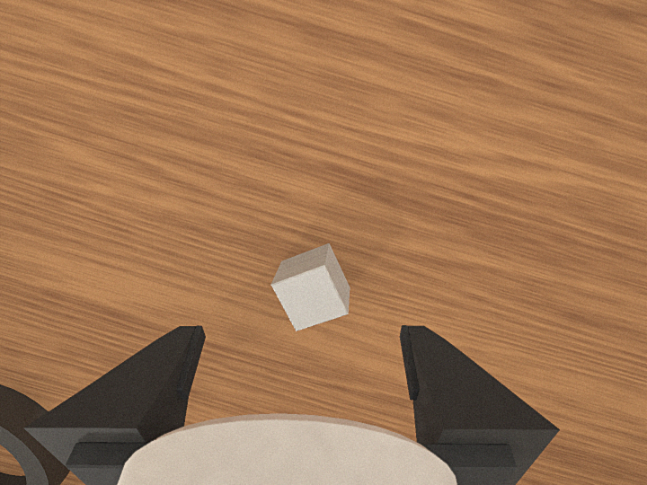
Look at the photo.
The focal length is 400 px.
The distance from the camera to the cube at (x=312, y=287) comes out to 7.3 inches.
The distance from the camera to the spot at (x=244, y=236) comes out to 8.3 inches.
The distance from the camera to the spot at (x=114, y=168) comes out to 8.0 inches.
The distance from the camera to the spot at (x=629, y=295) comes out to 8.0 inches.
The distance from the camera to the spot at (x=542, y=175) comes out to 7.3 inches.
